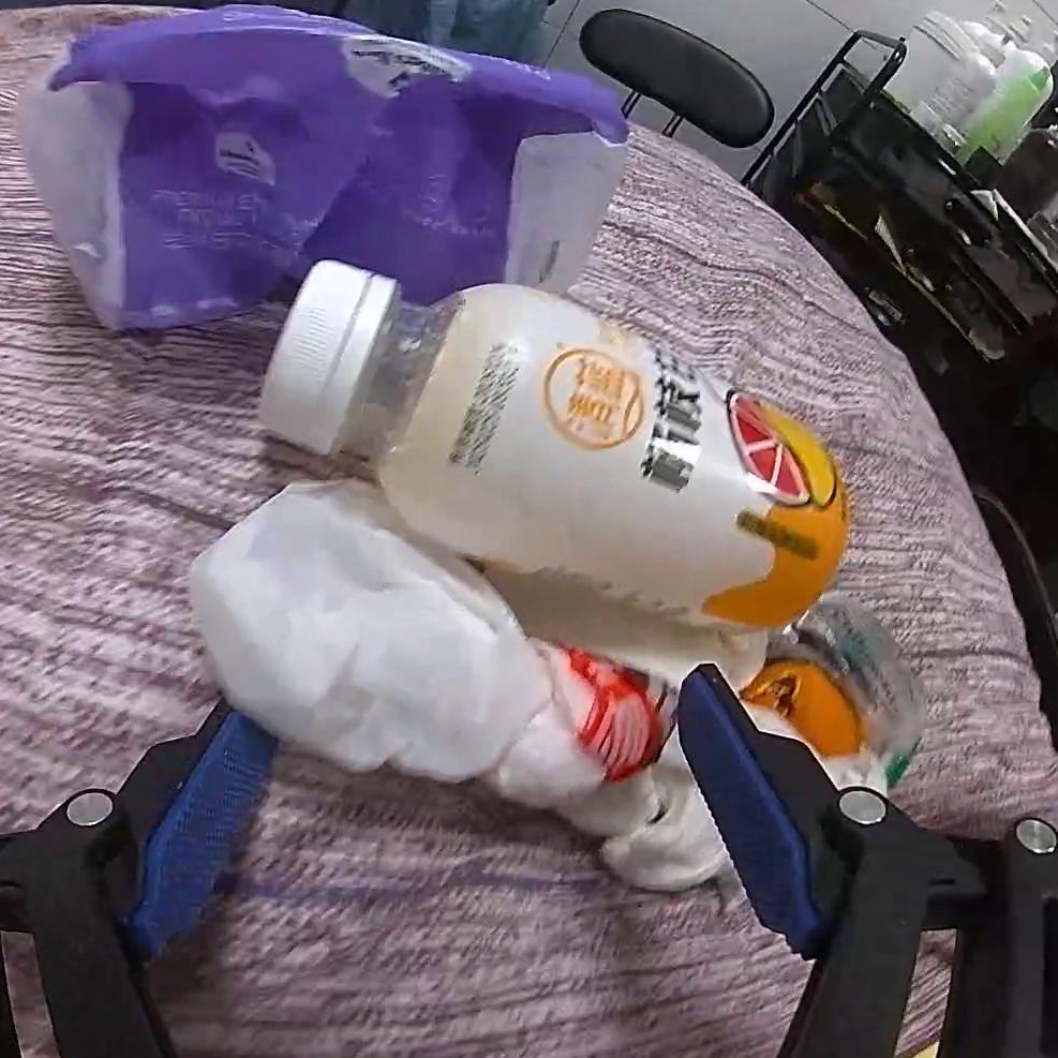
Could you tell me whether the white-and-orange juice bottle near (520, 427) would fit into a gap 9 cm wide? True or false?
True.

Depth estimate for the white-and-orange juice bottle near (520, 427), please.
Approx. 11.9 cm.

